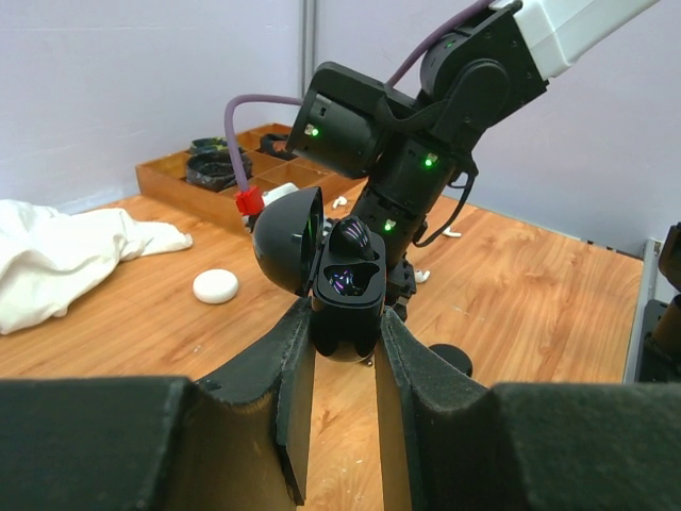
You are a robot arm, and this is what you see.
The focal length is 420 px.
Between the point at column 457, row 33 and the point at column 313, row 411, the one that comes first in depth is the point at column 457, row 33.
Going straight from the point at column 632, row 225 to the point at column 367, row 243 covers 73.9 centimeters.
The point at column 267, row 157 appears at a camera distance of 72.7 centimeters.
